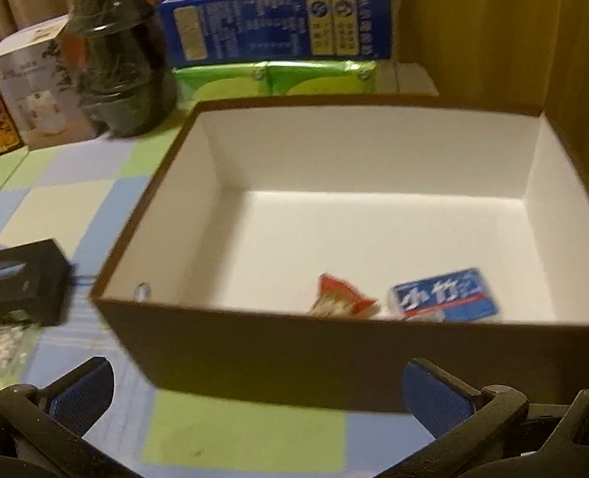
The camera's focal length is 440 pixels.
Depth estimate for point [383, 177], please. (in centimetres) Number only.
44.4
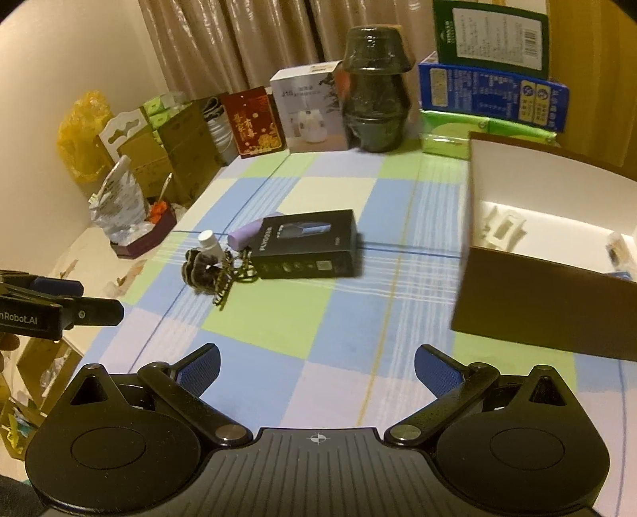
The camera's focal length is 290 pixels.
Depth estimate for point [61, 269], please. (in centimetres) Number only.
110.3
